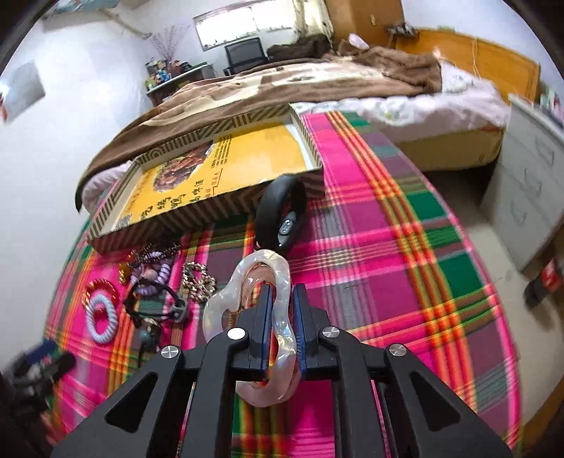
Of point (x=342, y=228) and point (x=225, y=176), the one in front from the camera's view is point (x=342, y=228).
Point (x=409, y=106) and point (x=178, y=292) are 72.0 cm apart.
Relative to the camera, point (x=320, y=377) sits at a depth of 6.6 cm.
